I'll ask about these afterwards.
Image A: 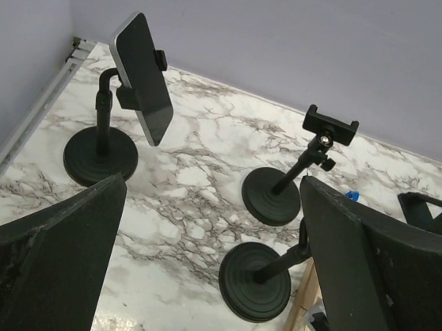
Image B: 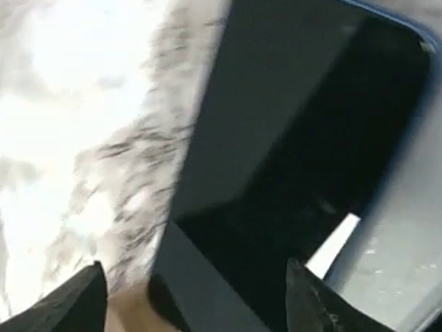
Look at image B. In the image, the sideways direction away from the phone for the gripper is left.
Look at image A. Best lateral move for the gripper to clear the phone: right.
